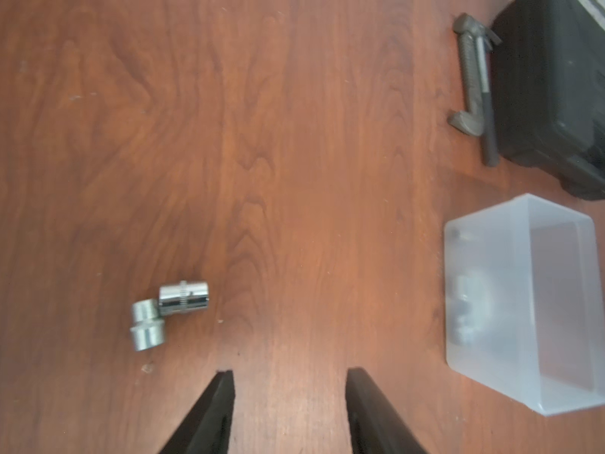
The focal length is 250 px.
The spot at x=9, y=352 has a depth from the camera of 116 millimeters.
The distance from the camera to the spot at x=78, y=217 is 135 millimeters.
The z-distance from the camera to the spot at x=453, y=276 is 241 millimeters.
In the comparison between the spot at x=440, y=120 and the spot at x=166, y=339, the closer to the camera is the spot at x=166, y=339.
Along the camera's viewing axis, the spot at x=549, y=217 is 237 millimeters out.
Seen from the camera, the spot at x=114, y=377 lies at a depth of 132 millimeters.
